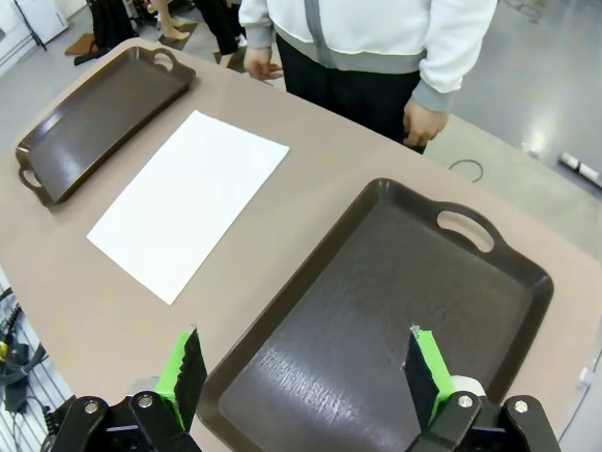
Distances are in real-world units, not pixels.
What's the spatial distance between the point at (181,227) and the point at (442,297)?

My estimate is 13.8 inches.

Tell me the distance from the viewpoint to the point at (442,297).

The depth is 16.5 inches.

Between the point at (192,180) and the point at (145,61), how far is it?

Close to 14.8 inches.

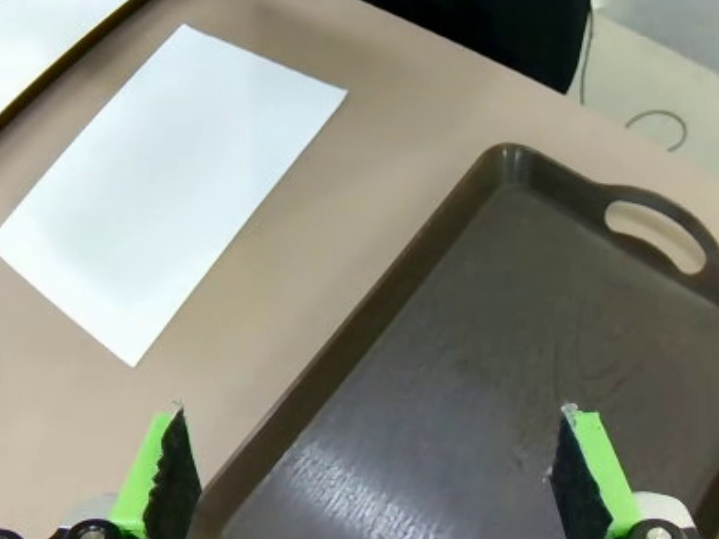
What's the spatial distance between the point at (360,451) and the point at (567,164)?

My estimate is 10.3 inches.

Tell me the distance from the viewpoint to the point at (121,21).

The depth is 24.0 inches.

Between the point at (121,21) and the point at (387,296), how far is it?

Close to 15.9 inches.

